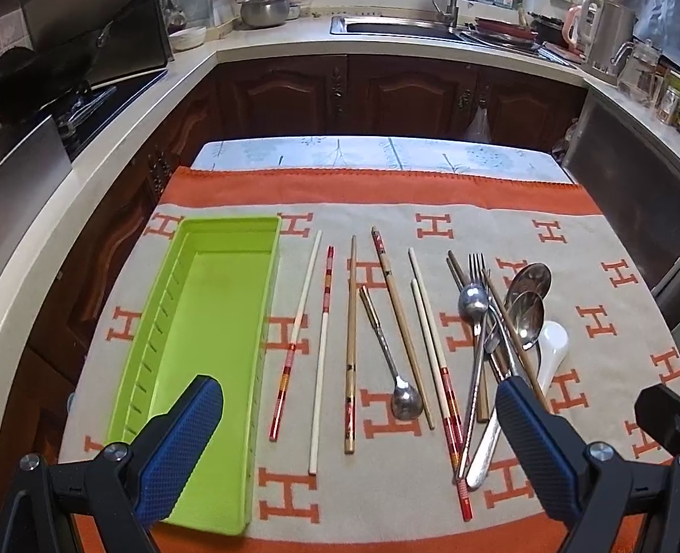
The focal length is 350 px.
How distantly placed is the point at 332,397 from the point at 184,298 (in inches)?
7.38

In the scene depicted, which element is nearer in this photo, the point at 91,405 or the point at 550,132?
the point at 91,405

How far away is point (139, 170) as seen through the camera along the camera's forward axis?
1.656 feet

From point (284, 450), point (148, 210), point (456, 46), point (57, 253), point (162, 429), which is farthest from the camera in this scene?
point (456, 46)

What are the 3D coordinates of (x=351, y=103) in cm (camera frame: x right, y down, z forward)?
(2.6, -47.6, 89.6)

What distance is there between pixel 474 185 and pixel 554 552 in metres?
0.48

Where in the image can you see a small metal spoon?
(395, 373)

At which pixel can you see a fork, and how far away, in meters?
(478,281), 0.364 meters

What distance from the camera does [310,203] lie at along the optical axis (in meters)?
0.45

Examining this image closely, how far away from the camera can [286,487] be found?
23.6cm

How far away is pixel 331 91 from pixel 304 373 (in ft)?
2.66

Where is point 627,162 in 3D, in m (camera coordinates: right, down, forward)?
(0.763, -0.308, 0.677)

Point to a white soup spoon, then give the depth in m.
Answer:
(552, 344), 0.295 m

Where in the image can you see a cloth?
[484,213]

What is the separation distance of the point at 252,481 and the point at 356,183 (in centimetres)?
39.0

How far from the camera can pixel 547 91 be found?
0.84m

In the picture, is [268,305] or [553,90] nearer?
[268,305]

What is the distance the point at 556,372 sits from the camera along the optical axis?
0.29 m

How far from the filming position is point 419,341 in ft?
1.05

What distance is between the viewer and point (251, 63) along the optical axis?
0.79m

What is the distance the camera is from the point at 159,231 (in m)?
0.41

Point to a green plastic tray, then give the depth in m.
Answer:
(210,350), 0.313 m
